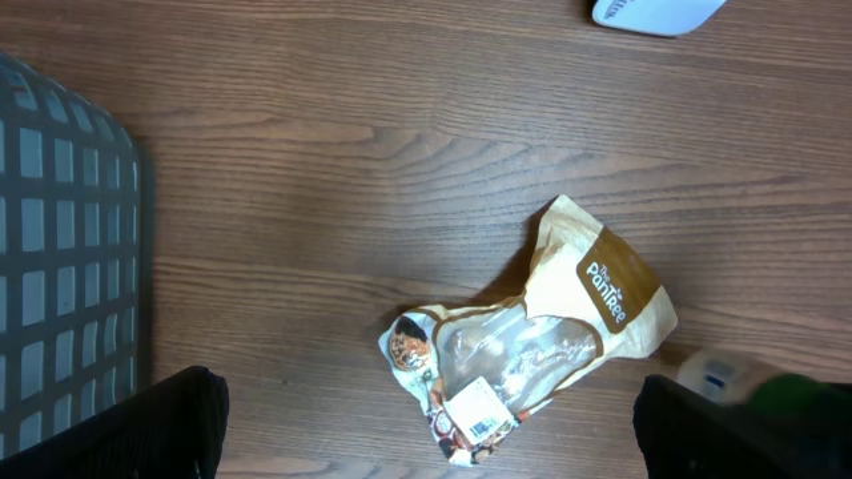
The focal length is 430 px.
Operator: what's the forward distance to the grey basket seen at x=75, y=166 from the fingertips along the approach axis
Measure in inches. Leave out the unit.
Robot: 6.3
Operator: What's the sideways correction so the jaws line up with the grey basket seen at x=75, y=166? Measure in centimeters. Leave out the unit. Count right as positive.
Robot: -19.6
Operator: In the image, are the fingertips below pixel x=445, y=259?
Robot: yes
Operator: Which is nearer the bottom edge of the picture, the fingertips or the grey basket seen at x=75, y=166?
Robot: the fingertips
